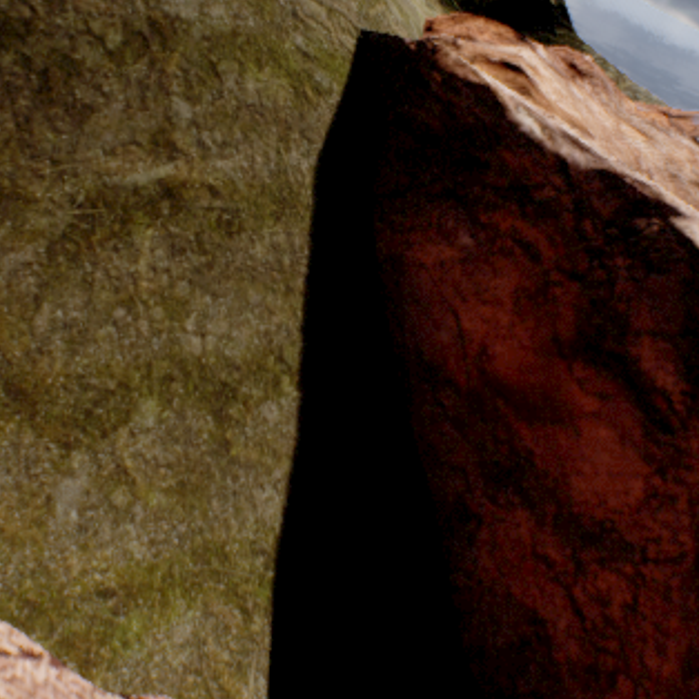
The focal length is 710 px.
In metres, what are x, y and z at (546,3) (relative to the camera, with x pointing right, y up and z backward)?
(10.31, 18.05, -34.77)

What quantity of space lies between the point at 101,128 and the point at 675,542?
14.0 metres

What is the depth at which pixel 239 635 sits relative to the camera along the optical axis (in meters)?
14.0

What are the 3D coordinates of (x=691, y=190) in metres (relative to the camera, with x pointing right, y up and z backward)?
(10.77, 5.14, -22.39)

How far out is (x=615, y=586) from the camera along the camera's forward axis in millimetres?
15604

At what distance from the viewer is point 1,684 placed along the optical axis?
1102 centimetres

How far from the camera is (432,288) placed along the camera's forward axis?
17126 millimetres

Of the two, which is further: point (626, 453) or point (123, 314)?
point (626, 453)

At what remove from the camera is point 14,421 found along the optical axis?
1240 cm

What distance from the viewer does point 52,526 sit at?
1244 cm

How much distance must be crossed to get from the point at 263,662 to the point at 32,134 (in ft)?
35.2

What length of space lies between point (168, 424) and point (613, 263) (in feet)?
32.9

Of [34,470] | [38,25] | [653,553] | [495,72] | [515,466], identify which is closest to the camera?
[34,470]

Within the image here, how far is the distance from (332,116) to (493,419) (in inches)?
325

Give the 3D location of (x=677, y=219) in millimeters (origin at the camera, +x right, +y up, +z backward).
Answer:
(7069, 2898, -15424)

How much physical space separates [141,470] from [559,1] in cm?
3300

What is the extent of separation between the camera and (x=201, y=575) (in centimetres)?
1387

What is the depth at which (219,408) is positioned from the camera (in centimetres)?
1470

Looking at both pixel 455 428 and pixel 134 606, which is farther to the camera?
pixel 455 428

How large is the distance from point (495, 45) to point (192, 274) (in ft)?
40.9

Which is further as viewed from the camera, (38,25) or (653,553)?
(653,553)

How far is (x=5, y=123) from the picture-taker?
1292cm

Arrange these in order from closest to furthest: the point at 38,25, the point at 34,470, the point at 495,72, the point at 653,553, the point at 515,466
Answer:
the point at 34,470
the point at 38,25
the point at 653,553
the point at 515,466
the point at 495,72
